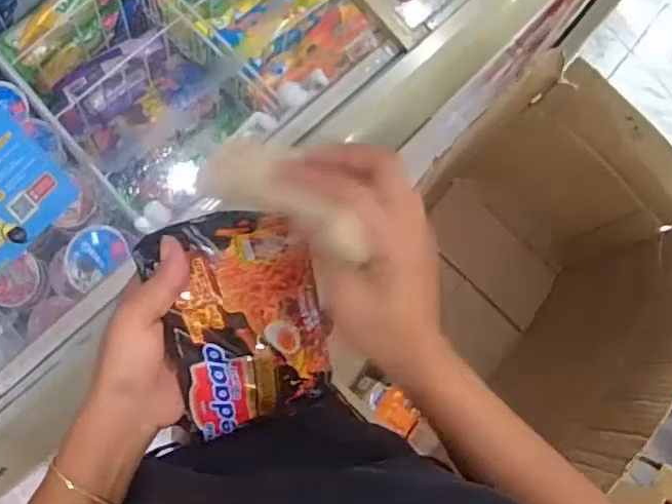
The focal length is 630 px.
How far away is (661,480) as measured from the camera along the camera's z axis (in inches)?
40.85

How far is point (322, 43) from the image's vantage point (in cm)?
75.3

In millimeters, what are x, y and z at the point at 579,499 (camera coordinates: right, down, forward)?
(163, 158, 363)

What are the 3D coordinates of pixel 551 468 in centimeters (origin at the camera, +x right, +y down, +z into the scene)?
(13.8, 13.3, 36.1)

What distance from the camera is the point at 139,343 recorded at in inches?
13.16

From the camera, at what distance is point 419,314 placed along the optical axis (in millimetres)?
332

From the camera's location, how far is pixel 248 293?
0.372m

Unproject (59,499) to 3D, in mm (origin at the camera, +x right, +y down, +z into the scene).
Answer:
(-157, 150, 326)

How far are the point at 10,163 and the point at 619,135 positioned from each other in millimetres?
616

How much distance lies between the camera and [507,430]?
353 mm

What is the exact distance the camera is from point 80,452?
0.327 meters

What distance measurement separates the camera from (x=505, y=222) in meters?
0.936

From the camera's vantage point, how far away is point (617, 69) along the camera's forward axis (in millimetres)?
1672
